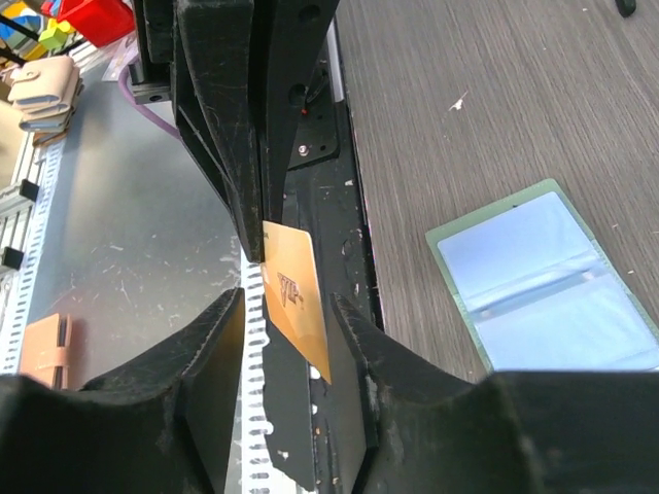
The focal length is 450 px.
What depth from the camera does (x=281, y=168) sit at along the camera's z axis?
0.614 ft

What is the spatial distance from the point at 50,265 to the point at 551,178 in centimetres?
59.4

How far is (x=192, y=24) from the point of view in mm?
131

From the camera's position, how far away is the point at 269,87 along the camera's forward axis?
162mm

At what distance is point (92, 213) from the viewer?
1.893 feet

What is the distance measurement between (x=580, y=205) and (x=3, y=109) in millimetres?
1630

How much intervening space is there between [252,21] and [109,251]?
0.47 m

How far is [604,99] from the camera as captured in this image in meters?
0.36

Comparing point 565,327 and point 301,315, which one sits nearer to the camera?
point 301,315

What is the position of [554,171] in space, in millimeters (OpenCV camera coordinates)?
(173, -59, 359)

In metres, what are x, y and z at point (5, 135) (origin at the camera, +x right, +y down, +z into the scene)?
(-1.054, -0.365, 1.352)

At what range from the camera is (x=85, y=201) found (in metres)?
0.59

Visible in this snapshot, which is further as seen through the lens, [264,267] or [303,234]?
[264,267]

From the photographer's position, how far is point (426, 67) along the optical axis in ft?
1.46

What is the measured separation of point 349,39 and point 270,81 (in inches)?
15.26

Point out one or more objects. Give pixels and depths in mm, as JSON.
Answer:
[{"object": "card", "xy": [298, 298], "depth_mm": 170}]

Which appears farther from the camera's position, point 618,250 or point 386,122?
point 386,122

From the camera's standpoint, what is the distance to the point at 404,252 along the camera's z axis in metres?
0.38
